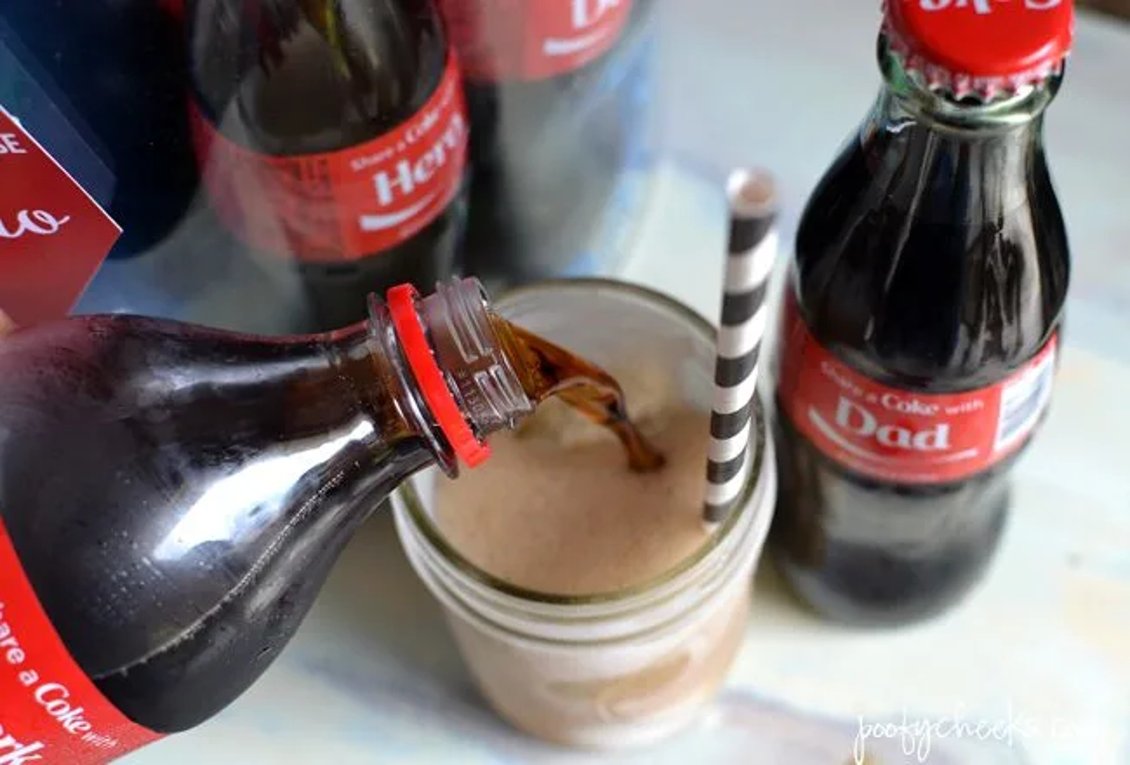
Operator: depth of the mason jar seen at 630,626
Robot: about 447 mm
Operator: ok so the red bottle label seen at 906,416 and the spot at pixel 1096,638, which one is further away from the camera in this shot
Robot: the spot at pixel 1096,638
Operator: For this image, determine the depth of the mason jar rim seen at 668,572.
Robot: about 445 mm
Operator: which of the spot at pixel 838,19 and the spot at pixel 313,42 does the camera see from farther away
Robot: the spot at pixel 838,19
Operator: Q: distance between the red bottle label seen at 906,416 and the mason jar rim seen at 668,572?
Robot: about 58 mm
Operator: Is the black and white striped straw seen at 741,332 in excess of 200 mm from the lens? True or false?
Robot: true
Operator: From where this photo was taken, how far away is the spot at pixel 240,585?
Robot: about 407 mm
